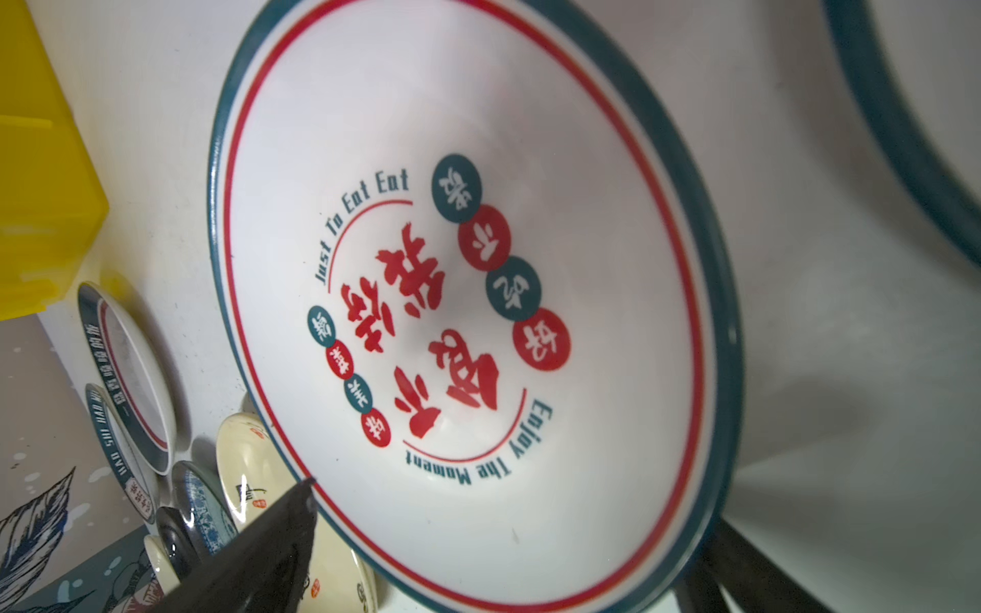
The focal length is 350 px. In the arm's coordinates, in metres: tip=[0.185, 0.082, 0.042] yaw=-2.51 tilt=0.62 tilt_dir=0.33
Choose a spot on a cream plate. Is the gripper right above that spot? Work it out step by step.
Cream plate: pixel (475, 282)
Where the gripper would land: (525, 447)
Error right in the image ≈ -0.021 m
Error up in the image ≈ 0.049 m
Image right, in the arm's axes = (cos(yaw), sin(yaw)) = (cos(-2.51), sin(-2.51)) = (-0.807, -0.590)
Image up, in the arm's axes = (-sin(yaw), cos(yaw)) = (0.590, -0.807)
Move = error right × image right + error up × image up = -0.021 × (-0.807, -0.590) + 0.049 × (0.590, -0.807) = (0.046, -0.027) m
New position = tip + move = (0.185, 0.082) + (0.046, -0.027) = (0.231, 0.055) m
Length of the move = √(0.046² + (-0.027)²) = 0.053 m
Lined up (within 0.02 m)? 0.053 ≥ 0.02, so no
